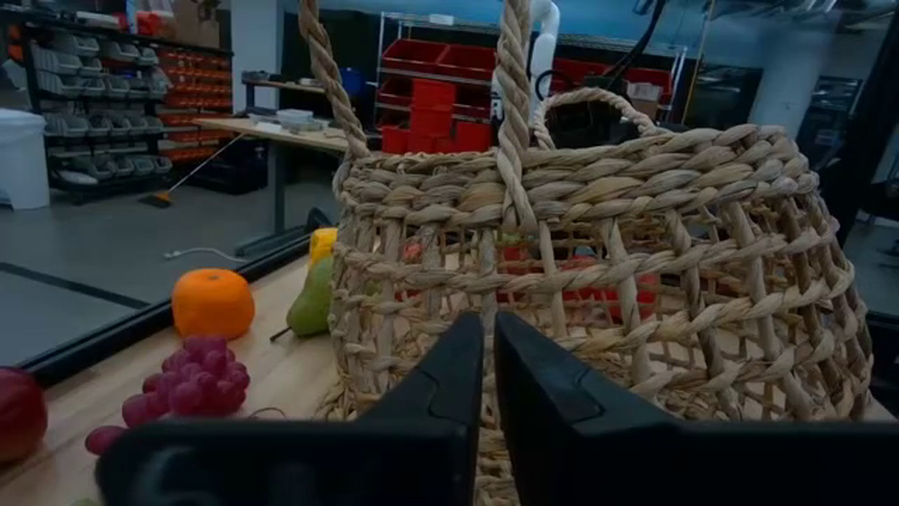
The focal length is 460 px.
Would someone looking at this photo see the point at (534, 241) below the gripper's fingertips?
no
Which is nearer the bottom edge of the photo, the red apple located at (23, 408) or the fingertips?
the red apple located at (23, 408)
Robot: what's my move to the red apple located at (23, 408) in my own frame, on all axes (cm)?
left: 28.0 centimeters, then down: 13.0 centimeters, then forward: 13.5 centimeters
